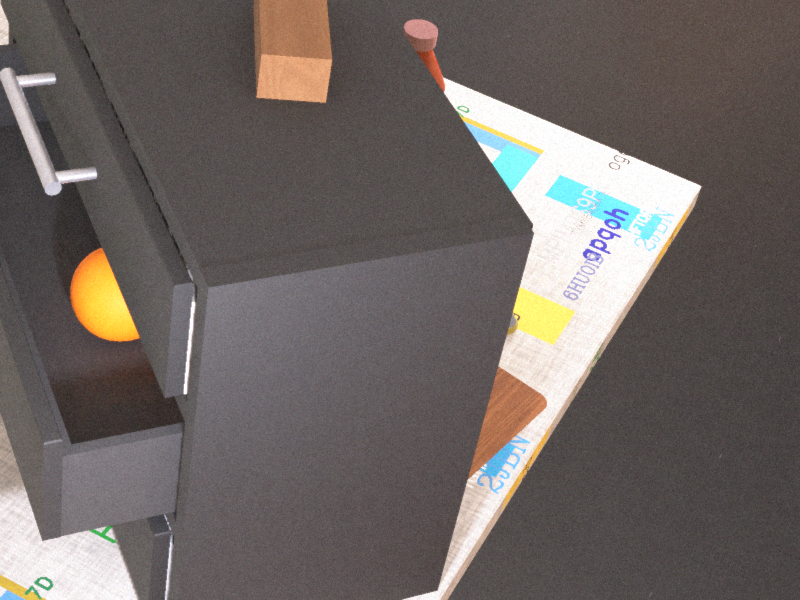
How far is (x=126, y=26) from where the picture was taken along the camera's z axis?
1103mm

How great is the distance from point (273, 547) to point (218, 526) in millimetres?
55

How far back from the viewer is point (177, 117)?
1040 mm

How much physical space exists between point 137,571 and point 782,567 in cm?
138.5

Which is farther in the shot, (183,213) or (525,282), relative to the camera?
(525,282)

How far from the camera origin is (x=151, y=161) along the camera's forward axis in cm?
100.5

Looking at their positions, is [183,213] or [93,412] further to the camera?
[93,412]

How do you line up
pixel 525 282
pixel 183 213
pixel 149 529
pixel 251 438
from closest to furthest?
1. pixel 183 213
2. pixel 251 438
3. pixel 149 529
4. pixel 525 282

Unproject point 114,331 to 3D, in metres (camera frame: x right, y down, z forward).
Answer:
(-0.199, 0.022, 1.169)

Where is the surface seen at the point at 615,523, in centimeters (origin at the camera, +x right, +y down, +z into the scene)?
(30.2, 31.4, 235.4)

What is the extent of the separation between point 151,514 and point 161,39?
310 millimetres

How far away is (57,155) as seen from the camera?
1.342 m

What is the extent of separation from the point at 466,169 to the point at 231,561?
1.007 feet

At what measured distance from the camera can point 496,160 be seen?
1642mm

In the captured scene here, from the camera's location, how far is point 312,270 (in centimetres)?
95.5

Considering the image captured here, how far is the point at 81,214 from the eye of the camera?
4.248 ft

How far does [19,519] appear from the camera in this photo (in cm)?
123.6

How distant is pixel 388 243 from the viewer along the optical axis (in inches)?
38.66

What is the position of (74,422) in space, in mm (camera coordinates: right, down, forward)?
(-221, 83, 1139)

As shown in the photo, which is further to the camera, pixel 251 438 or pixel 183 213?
pixel 251 438

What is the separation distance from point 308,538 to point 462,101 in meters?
0.688

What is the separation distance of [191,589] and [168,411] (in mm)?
124

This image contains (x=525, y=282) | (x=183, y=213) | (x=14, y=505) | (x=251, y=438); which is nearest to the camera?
(x=183, y=213)
